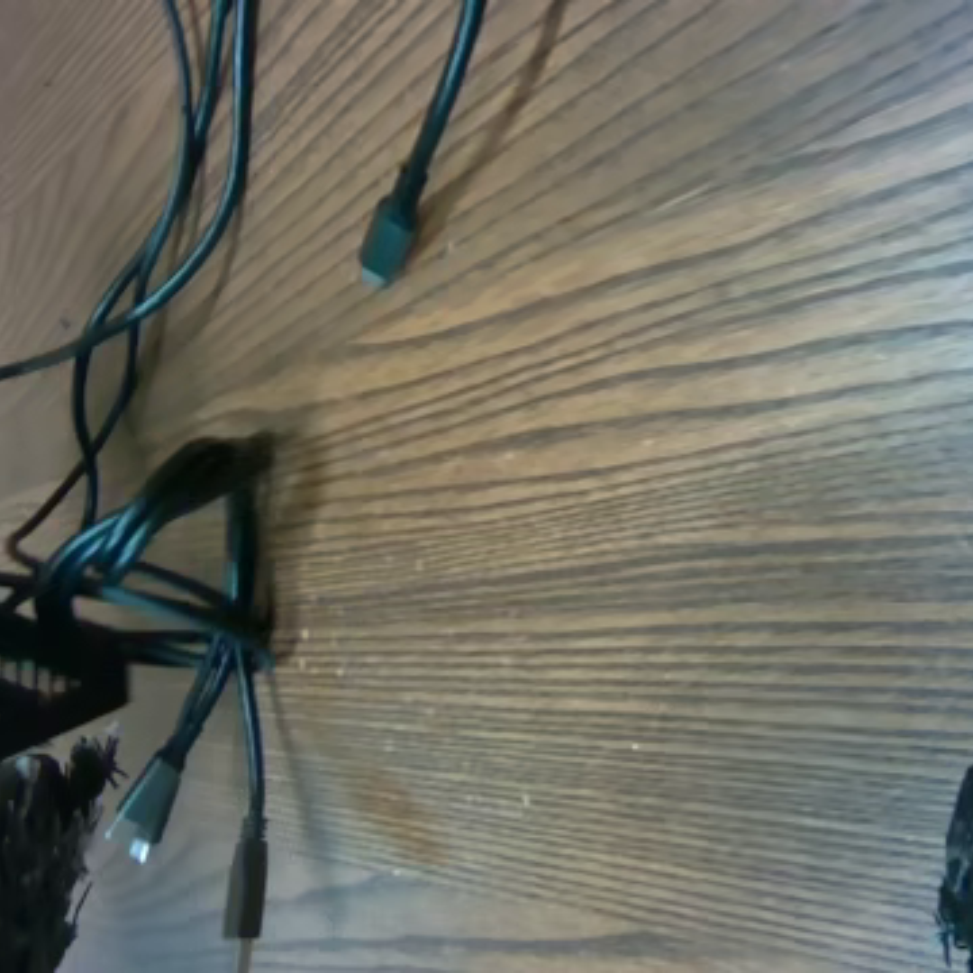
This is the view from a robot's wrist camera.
distance camera the small plug located at (387, 244)
Reply in plain English. Seen from the camera, the small plug located at (387, 244) lies at a depth of 23.4 centimetres.
The small plug located at (387, 244): lateral and vertical shift needed to align the TCP? Reply in plain English. The lateral and vertical move bringing the gripper in line with the small plug located at (387, 244) is 3.9 centimetres to the left and 3.1 centimetres up.
